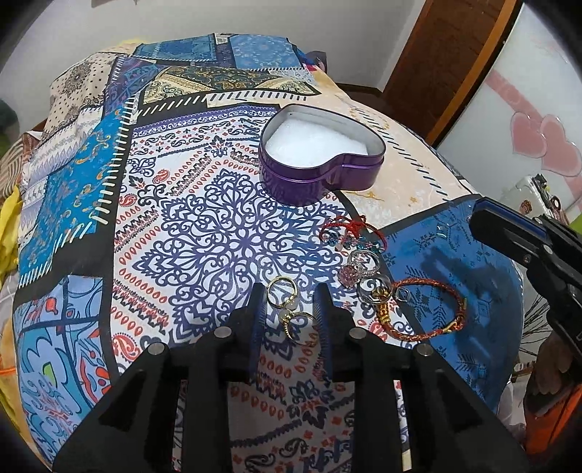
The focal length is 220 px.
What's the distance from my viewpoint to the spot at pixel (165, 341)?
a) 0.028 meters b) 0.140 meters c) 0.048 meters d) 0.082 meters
d)
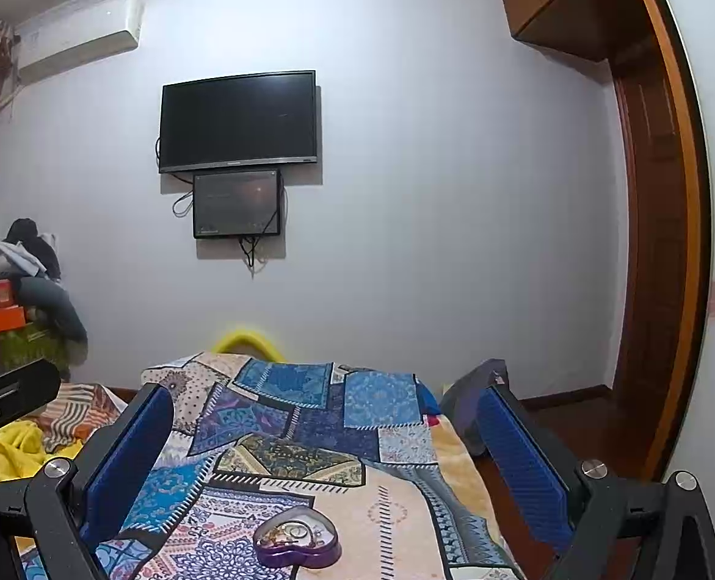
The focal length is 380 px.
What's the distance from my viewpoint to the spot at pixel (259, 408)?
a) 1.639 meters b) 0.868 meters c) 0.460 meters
b)
